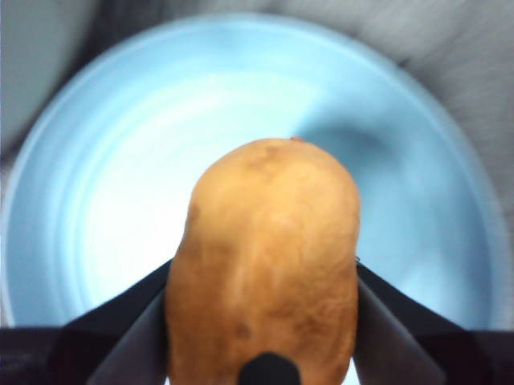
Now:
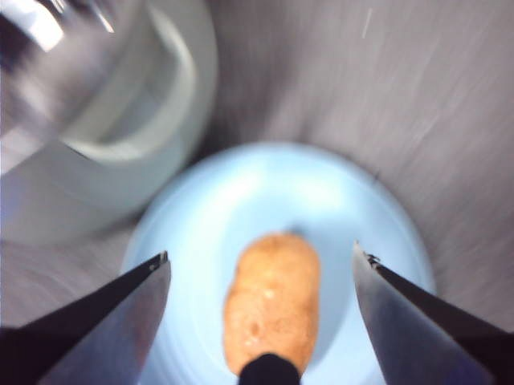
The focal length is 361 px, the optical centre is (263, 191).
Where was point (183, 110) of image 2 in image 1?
out of view
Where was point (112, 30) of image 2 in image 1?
out of view
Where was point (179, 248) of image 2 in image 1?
[92, 200]
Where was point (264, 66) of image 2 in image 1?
out of view
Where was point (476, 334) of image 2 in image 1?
on the gripper
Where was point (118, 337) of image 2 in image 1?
on the gripper
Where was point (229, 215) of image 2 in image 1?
[164, 143]
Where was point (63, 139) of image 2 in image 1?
out of view
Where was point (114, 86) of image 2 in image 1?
out of view
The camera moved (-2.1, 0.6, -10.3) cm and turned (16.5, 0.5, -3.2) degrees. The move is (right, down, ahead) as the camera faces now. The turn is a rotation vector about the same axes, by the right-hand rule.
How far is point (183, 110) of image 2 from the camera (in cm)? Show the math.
Match in image 1: out of view, so can't triangulate
Estimated depth ≈ 15.0 cm
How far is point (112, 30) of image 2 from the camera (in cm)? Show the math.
Match in image 1: out of view, so can't triangulate
Estimated depth ≈ 14.7 cm
